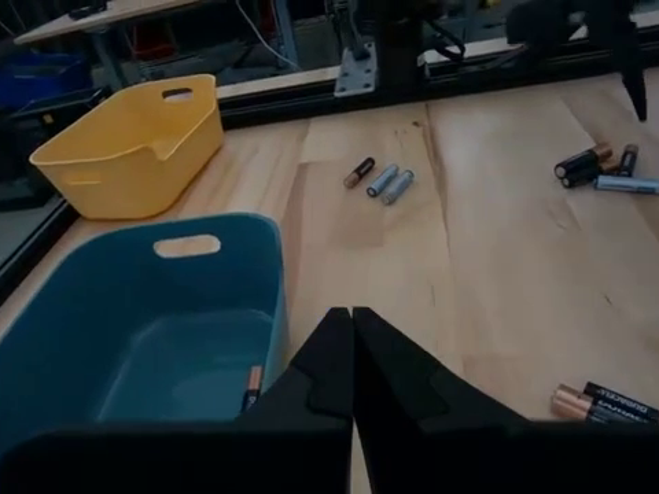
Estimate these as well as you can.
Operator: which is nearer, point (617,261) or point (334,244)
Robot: Closer: point (617,261)
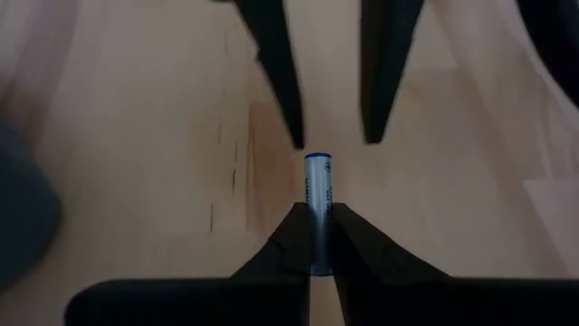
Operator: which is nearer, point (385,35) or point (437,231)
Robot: Closer: point (385,35)
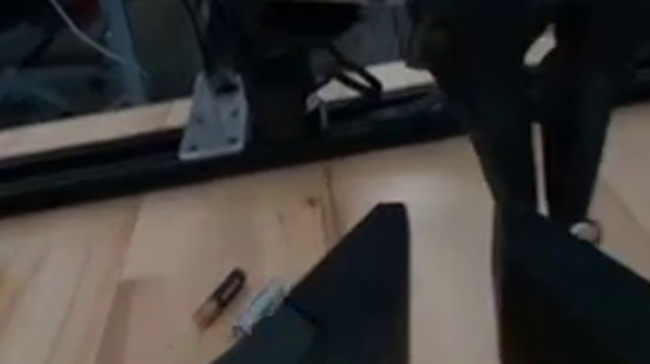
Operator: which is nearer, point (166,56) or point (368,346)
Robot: Closer: point (368,346)
